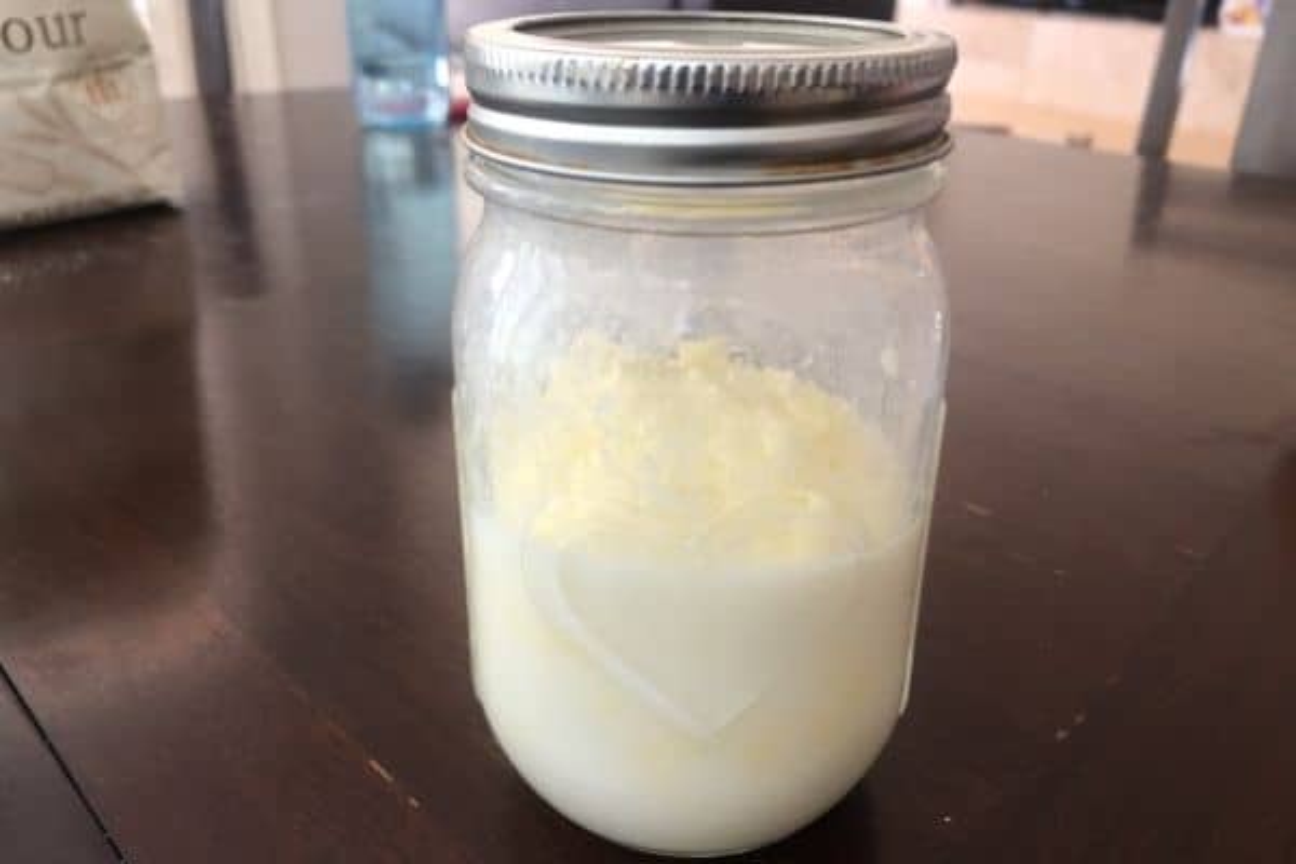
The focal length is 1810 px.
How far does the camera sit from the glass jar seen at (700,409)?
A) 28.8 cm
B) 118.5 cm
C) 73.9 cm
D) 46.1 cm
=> A)
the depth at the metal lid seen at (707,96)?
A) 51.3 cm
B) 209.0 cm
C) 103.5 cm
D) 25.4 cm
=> D)
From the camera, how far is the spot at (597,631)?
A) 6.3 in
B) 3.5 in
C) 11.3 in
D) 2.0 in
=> C)
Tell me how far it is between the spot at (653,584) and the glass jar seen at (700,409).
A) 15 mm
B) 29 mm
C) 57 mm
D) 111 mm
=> B)
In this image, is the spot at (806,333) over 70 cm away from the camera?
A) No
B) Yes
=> A)
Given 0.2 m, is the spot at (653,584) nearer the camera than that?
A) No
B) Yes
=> A)
